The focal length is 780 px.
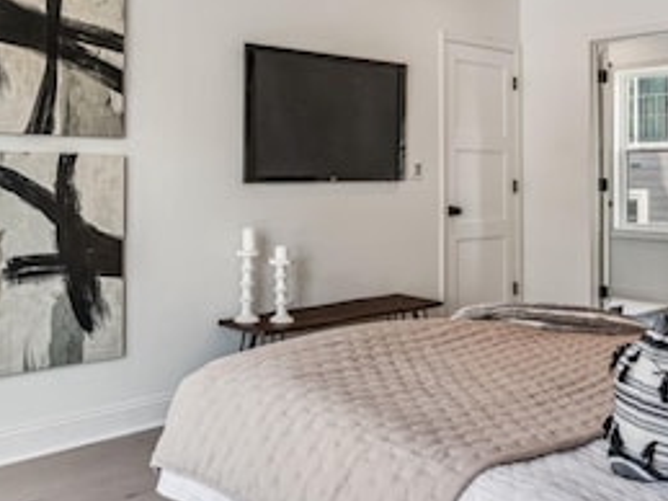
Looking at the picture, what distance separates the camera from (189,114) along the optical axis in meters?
3.63

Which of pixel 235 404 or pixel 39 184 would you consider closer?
pixel 235 404

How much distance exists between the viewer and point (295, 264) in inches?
165

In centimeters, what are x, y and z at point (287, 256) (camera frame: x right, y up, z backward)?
(-25, -3, -397)

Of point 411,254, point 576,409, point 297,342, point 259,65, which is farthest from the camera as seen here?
point 411,254

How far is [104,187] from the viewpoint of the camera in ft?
10.8

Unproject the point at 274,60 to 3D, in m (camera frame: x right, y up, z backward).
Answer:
(-0.32, 0.98, -3.94)

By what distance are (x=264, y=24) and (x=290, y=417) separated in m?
2.53

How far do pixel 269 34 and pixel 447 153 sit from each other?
1585 millimetres

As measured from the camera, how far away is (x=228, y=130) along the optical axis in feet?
12.5

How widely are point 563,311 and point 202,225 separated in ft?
5.44

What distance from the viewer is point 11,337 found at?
306 cm

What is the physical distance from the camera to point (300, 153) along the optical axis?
411 cm

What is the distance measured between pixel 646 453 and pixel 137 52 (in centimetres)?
266

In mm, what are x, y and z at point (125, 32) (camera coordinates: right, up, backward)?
(-946, 981, -3343)

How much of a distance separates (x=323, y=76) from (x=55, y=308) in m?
1.92

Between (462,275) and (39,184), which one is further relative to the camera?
(462,275)

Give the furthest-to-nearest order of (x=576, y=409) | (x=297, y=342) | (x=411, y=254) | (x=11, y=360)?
(x=411, y=254)
(x=11, y=360)
(x=297, y=342)
(x=576, y=409)

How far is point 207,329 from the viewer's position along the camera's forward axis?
3794 mm

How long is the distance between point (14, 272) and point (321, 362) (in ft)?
4.84

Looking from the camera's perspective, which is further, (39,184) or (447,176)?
(447,176)

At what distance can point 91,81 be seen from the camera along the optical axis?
3210 millimetres

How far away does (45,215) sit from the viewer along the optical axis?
3.12 metres
